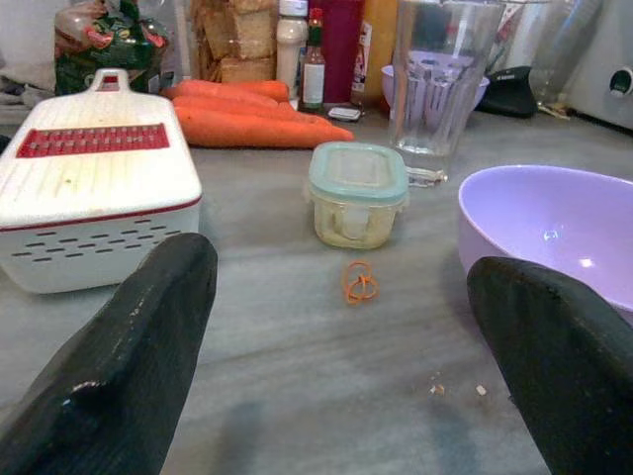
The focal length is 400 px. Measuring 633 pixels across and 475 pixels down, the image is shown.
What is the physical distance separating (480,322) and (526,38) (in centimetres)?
67.4

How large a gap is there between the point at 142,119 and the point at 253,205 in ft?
0.336

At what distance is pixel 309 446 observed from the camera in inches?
6.23

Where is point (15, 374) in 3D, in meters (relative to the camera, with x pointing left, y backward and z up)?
(0.135, -0.178, -0.060)

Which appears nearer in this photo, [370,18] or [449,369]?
[449,369]

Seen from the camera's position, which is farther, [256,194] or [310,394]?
[256,194]

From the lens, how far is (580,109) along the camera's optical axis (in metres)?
0.662

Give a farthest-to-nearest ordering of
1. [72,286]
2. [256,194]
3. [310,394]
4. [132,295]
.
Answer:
[256,194] > [72,286] > [310,394] > [132,295]

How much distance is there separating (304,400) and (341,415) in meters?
0.017

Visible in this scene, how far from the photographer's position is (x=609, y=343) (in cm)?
6.2

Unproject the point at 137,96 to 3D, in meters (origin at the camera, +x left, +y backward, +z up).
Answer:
(0.157, -0.344, 0.122)

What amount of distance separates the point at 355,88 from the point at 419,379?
0.506 metres

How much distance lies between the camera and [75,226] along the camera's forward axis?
18.9 cm

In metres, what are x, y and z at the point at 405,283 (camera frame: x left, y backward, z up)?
(-0.052, -0.249, -0.027)

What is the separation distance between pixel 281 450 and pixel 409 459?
0.164 ft

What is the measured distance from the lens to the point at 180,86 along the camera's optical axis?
1.592 ft

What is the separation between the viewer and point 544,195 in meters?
0.249

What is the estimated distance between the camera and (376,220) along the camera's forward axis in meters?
0.261

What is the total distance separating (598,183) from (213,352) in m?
0.244

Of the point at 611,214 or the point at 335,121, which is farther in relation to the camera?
the point at 335,121

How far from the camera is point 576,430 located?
0.219 feet

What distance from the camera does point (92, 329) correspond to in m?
0.062

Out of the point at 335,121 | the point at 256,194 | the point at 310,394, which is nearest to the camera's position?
the point at 310,394
